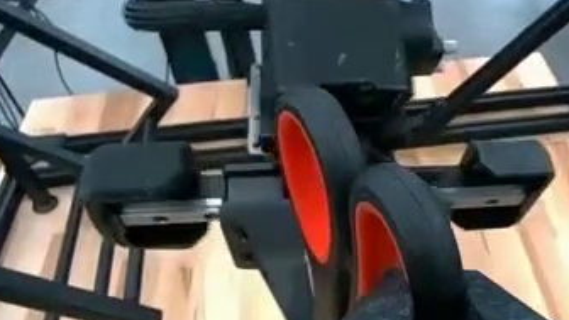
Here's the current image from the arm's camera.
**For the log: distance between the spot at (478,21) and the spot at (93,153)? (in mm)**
2310 mm

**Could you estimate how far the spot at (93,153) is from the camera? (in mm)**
216 mm

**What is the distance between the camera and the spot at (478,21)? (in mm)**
2264 mm

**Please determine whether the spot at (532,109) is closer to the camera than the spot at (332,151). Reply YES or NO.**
NO

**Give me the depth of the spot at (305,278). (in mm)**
199 mm

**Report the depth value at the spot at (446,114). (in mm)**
668 mm

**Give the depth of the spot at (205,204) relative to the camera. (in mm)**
223 mm

